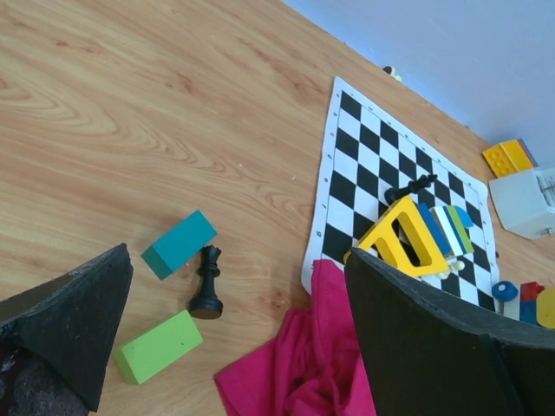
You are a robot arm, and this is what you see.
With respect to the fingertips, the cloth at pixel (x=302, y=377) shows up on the right side of the frame.
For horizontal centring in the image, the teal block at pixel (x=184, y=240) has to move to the right.
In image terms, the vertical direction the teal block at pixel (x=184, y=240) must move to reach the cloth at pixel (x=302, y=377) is down.
